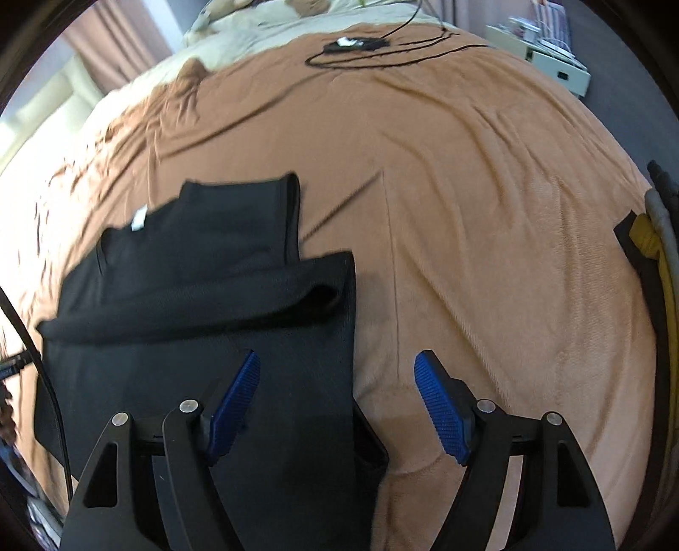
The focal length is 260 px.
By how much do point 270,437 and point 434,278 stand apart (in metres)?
0.15

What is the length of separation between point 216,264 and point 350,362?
134 millimetres

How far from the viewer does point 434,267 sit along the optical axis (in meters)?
0.18

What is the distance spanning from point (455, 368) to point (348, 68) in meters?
0.42

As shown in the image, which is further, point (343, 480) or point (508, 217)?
point (508, 217)

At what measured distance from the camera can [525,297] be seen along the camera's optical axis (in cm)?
15.7

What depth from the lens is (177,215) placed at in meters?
0.24

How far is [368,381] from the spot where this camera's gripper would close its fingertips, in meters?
0.04

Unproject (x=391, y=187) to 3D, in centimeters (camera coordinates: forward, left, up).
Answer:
(21.3, -4.7, 8.5)

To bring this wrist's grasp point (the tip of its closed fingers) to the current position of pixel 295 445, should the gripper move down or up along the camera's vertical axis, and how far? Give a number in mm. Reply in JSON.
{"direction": "down", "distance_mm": 57}

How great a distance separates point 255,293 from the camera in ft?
0.58

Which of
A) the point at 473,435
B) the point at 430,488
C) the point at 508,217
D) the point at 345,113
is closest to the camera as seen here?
the point at 473,435

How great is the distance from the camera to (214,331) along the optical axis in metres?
0.18

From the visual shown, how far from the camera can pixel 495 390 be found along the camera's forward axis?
0.14m

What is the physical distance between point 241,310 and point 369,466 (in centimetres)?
13.0

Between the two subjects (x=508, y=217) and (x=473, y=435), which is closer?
(x=473, y=435)

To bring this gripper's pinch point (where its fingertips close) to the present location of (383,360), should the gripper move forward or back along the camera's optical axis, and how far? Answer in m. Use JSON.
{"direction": "forward", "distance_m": 0.032}

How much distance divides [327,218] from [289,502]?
20.7 cm

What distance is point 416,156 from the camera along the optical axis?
8.75 inches

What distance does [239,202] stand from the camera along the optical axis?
0.755 feet

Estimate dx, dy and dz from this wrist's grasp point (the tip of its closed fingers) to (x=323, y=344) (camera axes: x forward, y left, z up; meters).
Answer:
(0.038, 0.009, 0.002)

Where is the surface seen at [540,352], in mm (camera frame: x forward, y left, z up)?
(140, -138, -43)

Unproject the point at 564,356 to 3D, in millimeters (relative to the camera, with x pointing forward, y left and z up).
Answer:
(134, -159, -47)

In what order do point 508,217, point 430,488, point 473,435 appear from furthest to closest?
point 508,217 > point 430,488 > point 473,435

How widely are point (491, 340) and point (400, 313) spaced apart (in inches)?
2.51

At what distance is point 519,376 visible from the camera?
0.455 feet
